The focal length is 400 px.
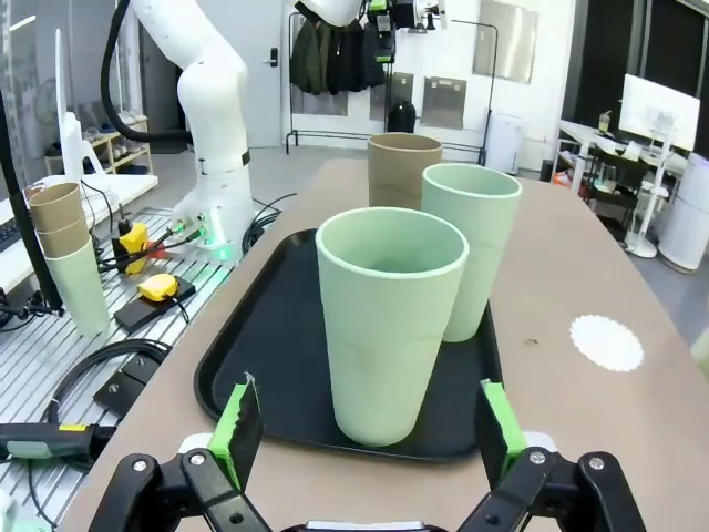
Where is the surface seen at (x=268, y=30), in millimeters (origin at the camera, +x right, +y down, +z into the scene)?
(-904, -2538, 3467)

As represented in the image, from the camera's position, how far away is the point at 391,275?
0.191m

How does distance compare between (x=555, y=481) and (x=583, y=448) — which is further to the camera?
(x=583, y=448)

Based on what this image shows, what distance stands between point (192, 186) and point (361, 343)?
3.377m

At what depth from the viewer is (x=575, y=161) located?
2.619m

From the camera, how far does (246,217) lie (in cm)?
81.4

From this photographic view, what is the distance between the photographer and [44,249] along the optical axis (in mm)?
466

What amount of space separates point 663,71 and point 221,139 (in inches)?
181.77

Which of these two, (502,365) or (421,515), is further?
(502,365)

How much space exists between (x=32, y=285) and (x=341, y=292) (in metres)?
0.806

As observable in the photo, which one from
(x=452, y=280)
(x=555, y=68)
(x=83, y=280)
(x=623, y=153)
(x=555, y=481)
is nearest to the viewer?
(x=555, y=481)

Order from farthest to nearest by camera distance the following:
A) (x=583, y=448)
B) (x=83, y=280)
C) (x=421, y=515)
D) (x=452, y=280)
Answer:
1. (x=83, y=280)
2. (x=583, y=448)
3. (x=421, y=515)
4. (x=452, y=280)

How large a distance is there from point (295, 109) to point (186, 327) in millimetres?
3863

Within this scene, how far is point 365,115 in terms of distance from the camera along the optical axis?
3.920 metres

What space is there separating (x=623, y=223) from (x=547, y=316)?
8.919 ft

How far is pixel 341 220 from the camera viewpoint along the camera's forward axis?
0.247m

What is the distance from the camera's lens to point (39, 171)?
2223 mm

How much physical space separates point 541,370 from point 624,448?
0.115 meters

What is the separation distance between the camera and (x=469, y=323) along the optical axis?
0.373 meters

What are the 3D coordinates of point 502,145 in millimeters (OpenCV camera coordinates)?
(1430, -1324, 3634)

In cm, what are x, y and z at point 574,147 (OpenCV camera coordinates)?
(180.1, -109.6, 287.2)

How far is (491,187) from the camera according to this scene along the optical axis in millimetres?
357

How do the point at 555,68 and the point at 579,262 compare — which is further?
the point at 555,68
